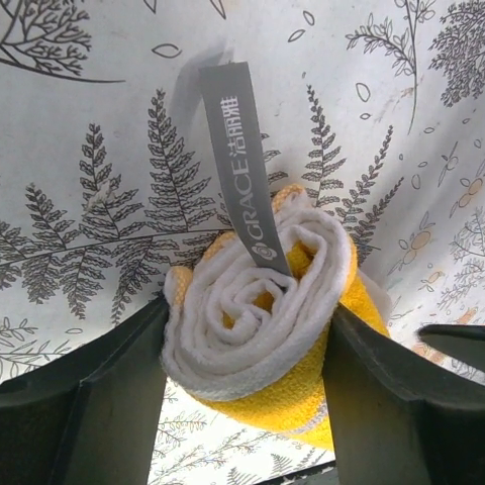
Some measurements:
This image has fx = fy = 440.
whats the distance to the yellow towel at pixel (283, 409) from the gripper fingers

3.6 cm

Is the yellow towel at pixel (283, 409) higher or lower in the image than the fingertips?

lower

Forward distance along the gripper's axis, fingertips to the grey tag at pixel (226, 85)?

2.2 cm

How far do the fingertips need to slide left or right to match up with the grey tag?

left by 0.4 cm

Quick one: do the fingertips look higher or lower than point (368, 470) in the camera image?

higher

